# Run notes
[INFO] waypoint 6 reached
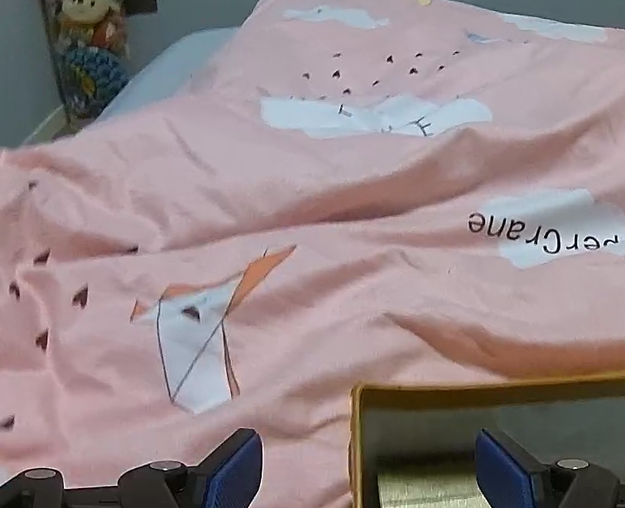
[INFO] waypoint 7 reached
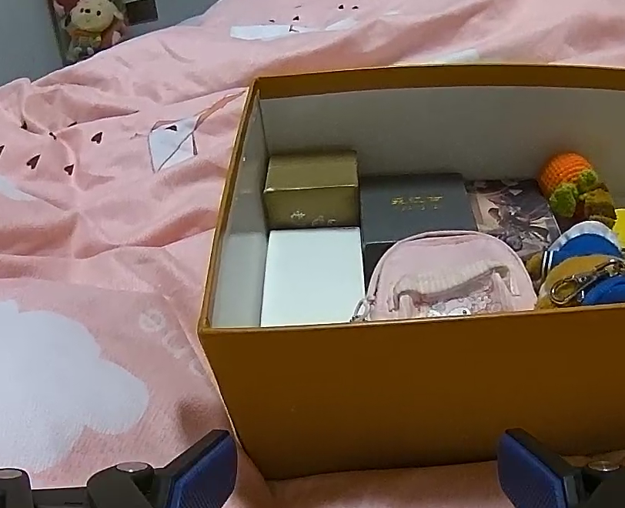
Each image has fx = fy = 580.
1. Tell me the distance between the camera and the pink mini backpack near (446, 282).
Approx. 281mm
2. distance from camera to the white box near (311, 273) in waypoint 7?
Approx. 342mm
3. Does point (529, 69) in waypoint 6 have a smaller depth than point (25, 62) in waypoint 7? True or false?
True
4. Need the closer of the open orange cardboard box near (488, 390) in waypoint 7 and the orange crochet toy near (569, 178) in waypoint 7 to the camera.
The open orange cardboard box
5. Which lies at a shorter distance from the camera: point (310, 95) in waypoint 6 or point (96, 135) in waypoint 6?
Point (96, 135) in waypoint 6
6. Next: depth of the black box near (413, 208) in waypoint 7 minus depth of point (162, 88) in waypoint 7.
Approx. -200mm
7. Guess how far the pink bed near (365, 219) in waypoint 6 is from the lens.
Approx. 439mm
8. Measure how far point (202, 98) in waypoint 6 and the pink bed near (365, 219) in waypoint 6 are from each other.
Approx. 201mm
